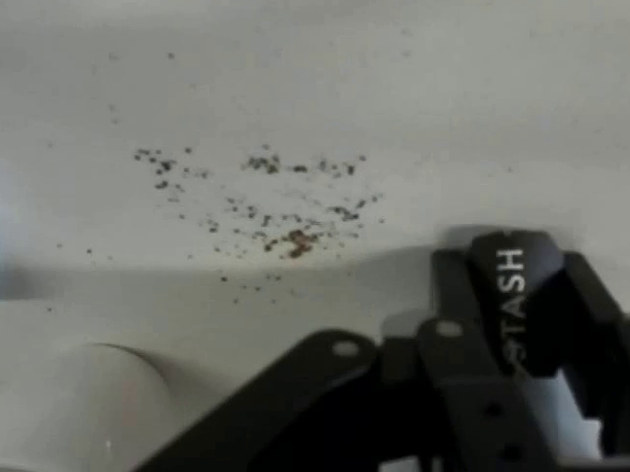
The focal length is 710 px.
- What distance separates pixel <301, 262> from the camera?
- approx. 0.181 meters
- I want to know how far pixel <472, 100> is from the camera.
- approx. 0.143 meters
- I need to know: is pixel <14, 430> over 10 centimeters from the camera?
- yep
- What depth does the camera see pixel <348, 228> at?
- approx. 0.171 meters
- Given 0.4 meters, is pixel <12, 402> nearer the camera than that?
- yep
